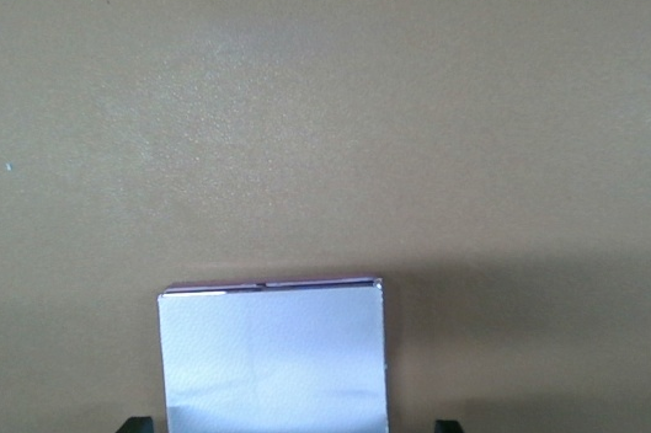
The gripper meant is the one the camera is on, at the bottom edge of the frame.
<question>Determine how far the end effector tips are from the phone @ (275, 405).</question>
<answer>1.4 cm.</answer>
